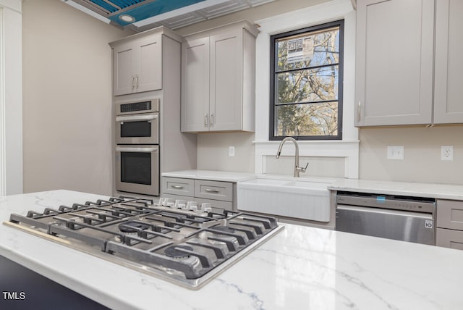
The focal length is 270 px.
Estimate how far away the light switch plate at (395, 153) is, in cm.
239.3
